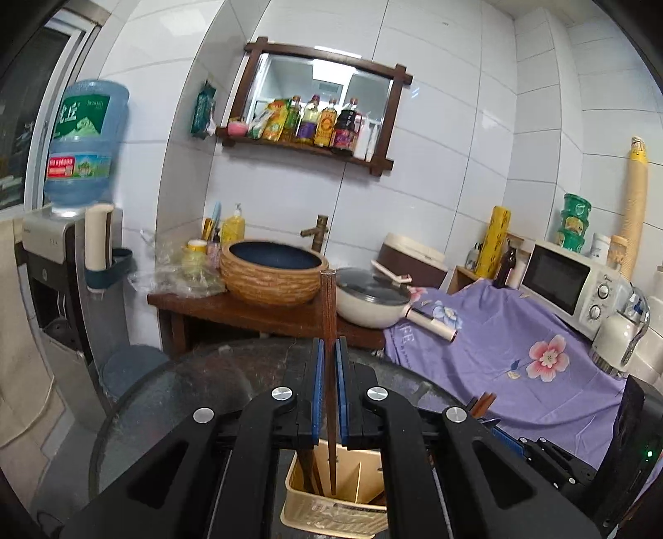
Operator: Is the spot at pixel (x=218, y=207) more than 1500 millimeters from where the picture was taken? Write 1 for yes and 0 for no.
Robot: 0
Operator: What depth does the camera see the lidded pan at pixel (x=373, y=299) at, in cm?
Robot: approx. 76.5 centimeters
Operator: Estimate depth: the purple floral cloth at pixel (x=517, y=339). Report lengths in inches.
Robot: approx. 28.3 inches
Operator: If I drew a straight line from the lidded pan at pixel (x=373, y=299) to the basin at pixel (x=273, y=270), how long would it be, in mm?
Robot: approx. 310 millimeters
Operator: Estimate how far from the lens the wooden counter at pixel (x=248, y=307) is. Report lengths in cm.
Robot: approx. 77.4 centimeters
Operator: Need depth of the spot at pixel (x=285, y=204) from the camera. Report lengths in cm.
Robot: approx. 107.2 centimeters
